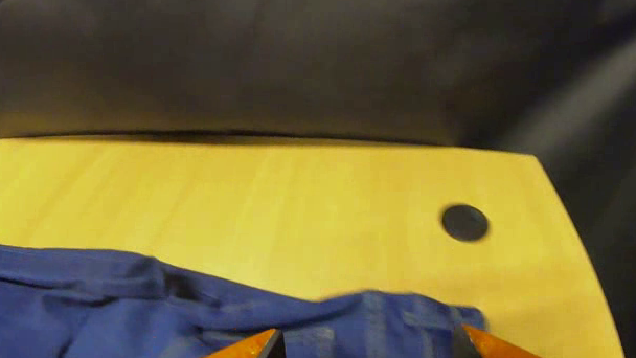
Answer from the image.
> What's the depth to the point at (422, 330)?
The point at (422, 330) sits about 8.3in away.
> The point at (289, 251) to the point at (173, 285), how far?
4.3in or so.
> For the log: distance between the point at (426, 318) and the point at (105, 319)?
Around 10.5in.
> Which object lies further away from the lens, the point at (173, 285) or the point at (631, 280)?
The point at (631, 280), by depth.
